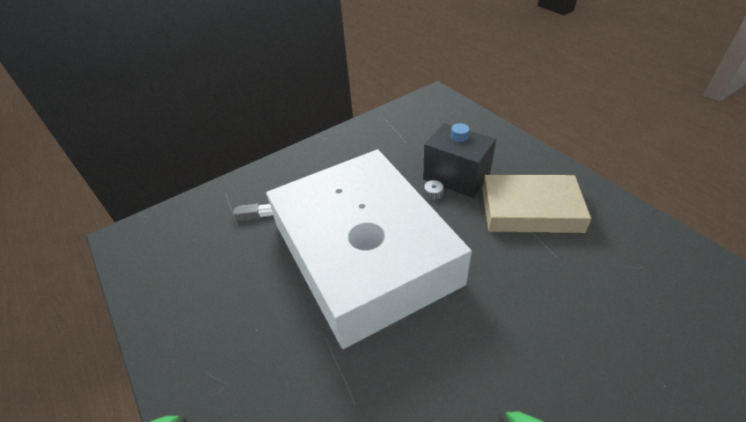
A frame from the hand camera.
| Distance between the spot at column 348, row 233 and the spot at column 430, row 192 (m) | 0.13 metres |
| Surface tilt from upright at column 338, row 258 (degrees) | 90° |
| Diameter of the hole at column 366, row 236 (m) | 0.03 metres |
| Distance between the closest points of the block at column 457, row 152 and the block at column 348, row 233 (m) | 0.05 metres |
